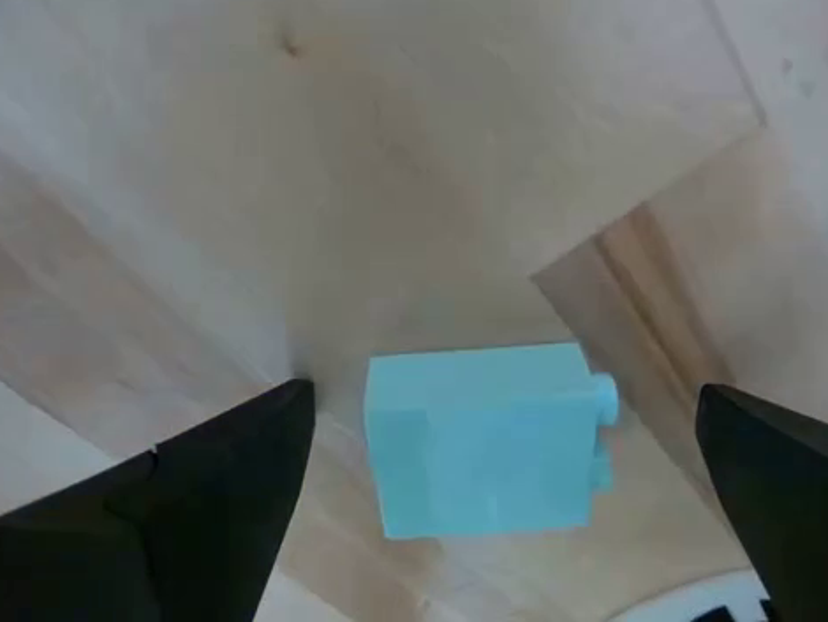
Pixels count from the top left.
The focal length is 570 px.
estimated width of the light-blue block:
3.9 centimetres.
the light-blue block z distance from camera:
9.5 centimetres.
